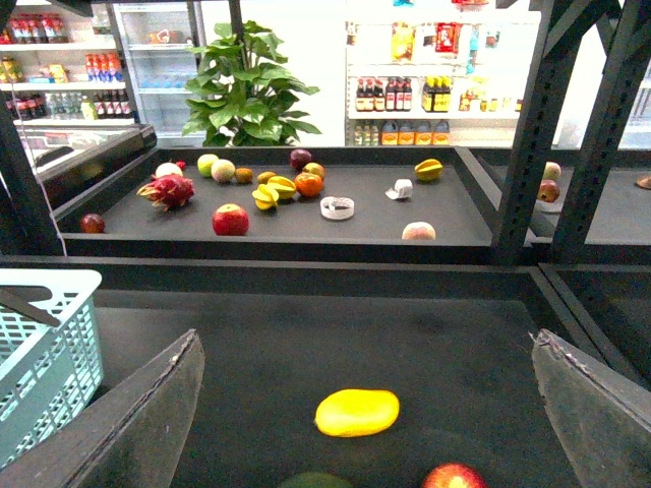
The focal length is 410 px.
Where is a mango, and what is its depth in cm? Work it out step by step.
Pixel: (351, 412)
Opposite edges: (315, 413), (398, 413)
Apparent size = 398 - 315 = 83 px
Physical size ≈ 11.6 cm
Depth = focal length * physical size / apparent size = 410 * 11.6 / 83 = 57.3 cm
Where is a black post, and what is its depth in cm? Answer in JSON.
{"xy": [627, 63], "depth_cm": 63.9}
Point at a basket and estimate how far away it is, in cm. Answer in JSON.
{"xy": [51, 365], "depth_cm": 48.8}
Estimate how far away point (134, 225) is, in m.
1.145
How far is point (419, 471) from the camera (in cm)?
52.2
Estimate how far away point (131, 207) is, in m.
1.246
